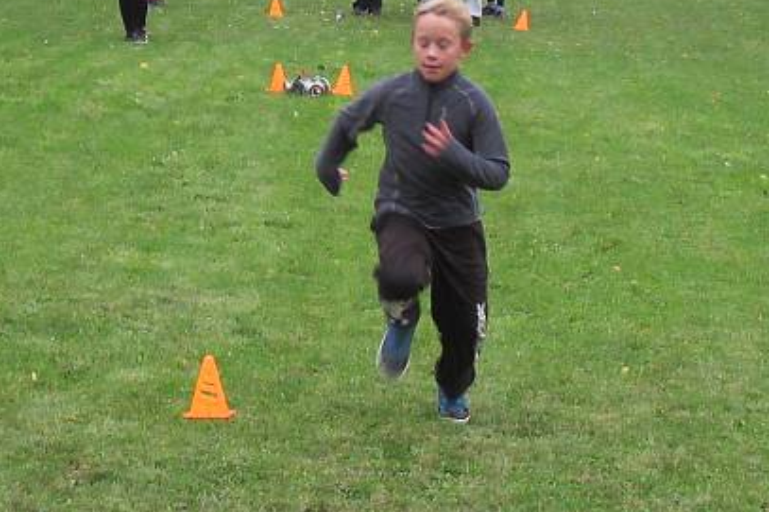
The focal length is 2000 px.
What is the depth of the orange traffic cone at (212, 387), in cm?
724.2
